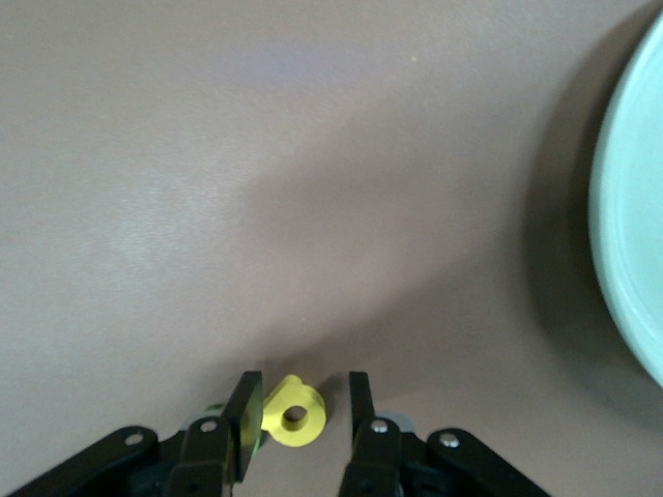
<question>Depth estimate for the yellow round-bowled foam letter at x=293, y=411, please. Answer in a sentence.</question>
<answer>Relative to the camera, the yellow round-bowled foam letter at x=293, y=411 sits at a depth of 166 millimetres.</answer>
<question>is pixel x=184, y=48 closer than 70 millimetres to the camera
Reply YES or NO.</question>
<answer>NO</answer>
<question>Is pixel x=102, y=125 out past 100 millimetres from the camera? Reply YES or NO.</question>
<answer>YES</answer>
<question>Identify the one closer to the camera: pixel x=310, y=279 or pixel x=496, y=470. Answer in a sentence.</question>
<answer>Between pixel x=310, y=279 and pixel x=496, y=470, the one that comes first in depth is pixel x=496, y=470.</answer>
<question>For this image, is pixel x=228, y=183 less than 96 millimetres away from the camera? Reply YES or NO.</question>
<answer>NO</answer>
